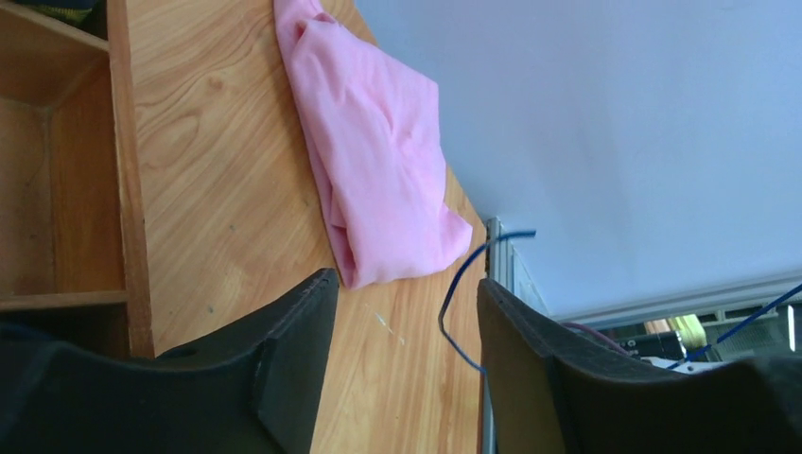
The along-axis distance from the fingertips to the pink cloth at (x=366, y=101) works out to 8.3 in.
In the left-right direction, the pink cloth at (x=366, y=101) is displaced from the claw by 1.5 in left.
